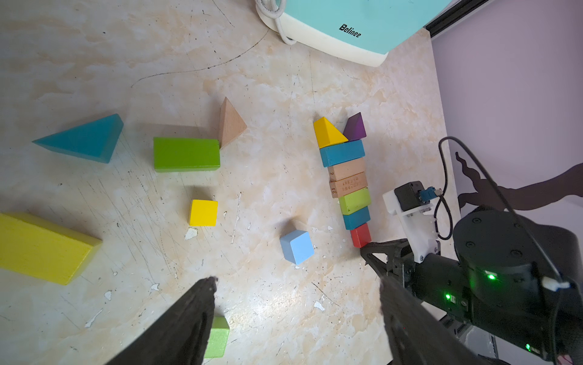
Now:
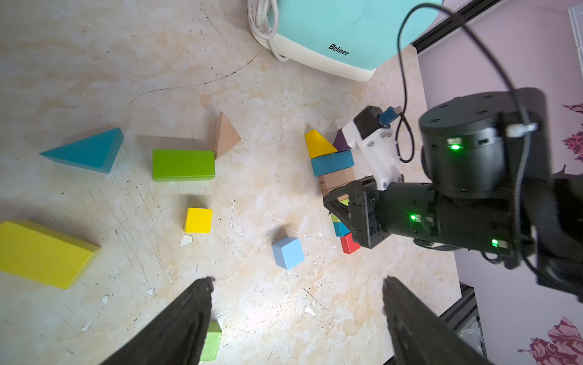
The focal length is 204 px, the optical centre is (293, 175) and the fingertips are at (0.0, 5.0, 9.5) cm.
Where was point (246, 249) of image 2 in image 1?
[253, 243]
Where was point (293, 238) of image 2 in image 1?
[301, 231]
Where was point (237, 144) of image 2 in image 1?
[243, 133]
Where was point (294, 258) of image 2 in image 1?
[304, 252]
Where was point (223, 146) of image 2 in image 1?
[228, 135]
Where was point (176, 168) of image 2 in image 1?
[179, 158]
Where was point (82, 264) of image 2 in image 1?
[82, 259]
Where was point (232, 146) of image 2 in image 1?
[237, 134]
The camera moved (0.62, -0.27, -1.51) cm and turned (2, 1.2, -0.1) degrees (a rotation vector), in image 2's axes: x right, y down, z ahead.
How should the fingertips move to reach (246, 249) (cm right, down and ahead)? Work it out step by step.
In image 1: (253, 243)
Lens distortion: small
Without the rotation = (253, 243) rotated by (-2, -1.2, 0.1) degrees = (248, 251)
Parallax in x = 248 − 246 = 2 px, too small to triangulate
Depth by eye ≈ 27.0 cm
Right of the camera ≈ -6.2 cm
Down from the camera ≈ 9.2 cm
From the fingertips = (right, down, depth) − fingertips = (-6.2, 9.2, 27.0) − (0.0, 5.0, 9.5) = (-6.2, 4.2, 17.5) cm
Between the fingers? no
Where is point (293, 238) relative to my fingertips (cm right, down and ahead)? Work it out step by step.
In image 1: (301, 231)
Lens distortion: small
Without the rotation = (301, 231) rotated by (-2, -1.2, 0.1) degrees = (297, 239)
Parallax in x = 297 − 293 = 4 px, too small to triangulate
Depth by eye ≈ 29.1 cm
Right of the camera ≈ -0.1 cm
Down from the camera ≈ 8.4 cm
From the fingertips = (right, down, depth) − fingertips = (-0.1, 8.4, 29.1) − (0.0, 5.0, 9.5) = (-0.1, 3.4, 19.6) cm
Between the fingers? no
